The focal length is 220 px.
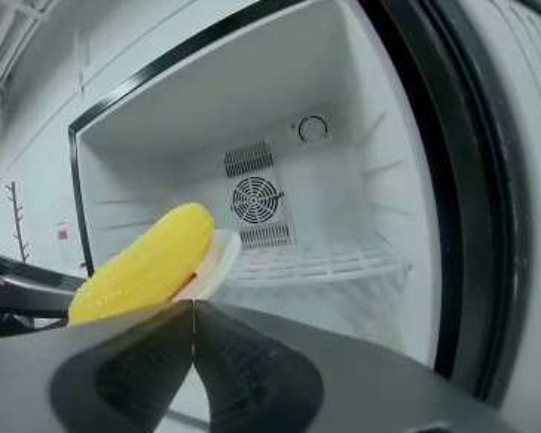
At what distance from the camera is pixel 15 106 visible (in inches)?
50.50

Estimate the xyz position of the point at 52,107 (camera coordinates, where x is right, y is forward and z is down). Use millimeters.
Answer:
(-1717, 1123, -877)

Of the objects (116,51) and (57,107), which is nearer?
(116,51)

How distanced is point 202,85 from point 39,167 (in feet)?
7.150

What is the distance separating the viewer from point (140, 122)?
0.258 m

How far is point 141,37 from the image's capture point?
885mm

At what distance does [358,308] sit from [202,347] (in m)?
0.333

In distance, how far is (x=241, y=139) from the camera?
38.6 centimetres

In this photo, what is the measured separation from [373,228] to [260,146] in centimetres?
21.9

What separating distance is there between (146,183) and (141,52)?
1.102 m

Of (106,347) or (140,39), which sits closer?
(106,347)

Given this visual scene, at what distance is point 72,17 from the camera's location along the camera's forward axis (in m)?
0.953

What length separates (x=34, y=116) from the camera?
119.7 cm

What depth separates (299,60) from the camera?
0.728 feet

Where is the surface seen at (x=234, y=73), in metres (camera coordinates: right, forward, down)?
(-0.033, 0.219, -0.158)

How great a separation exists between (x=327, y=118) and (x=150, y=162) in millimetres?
323

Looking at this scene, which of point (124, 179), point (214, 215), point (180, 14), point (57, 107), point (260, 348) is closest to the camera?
point (260, 348)

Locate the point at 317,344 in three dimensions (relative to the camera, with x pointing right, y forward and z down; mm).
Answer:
(18, 76, 43)

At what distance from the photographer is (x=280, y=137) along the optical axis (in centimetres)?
37.3

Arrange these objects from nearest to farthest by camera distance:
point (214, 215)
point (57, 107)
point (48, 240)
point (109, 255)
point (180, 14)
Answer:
point (109, 255), point (214, 215), point (180, 14), point (57, 107), point (48, 240)

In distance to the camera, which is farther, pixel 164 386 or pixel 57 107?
pixel 57 107

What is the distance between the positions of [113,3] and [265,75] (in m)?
1.739

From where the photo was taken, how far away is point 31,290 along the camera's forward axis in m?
0.089
